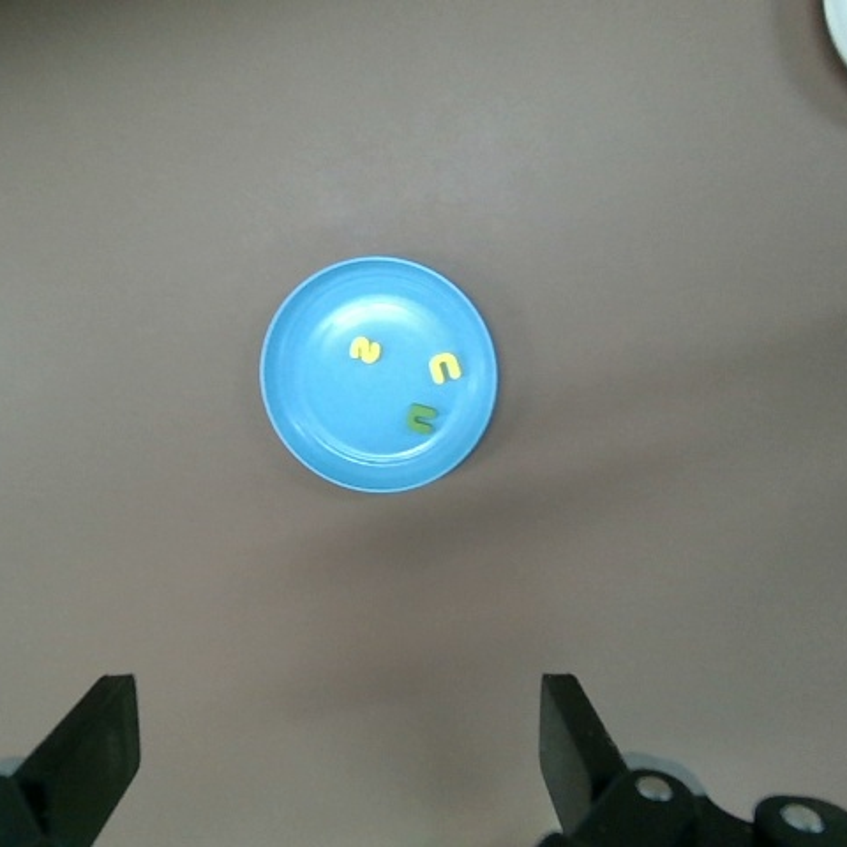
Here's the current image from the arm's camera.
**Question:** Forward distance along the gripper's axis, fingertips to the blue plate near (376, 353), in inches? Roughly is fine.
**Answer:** 17 in or so.

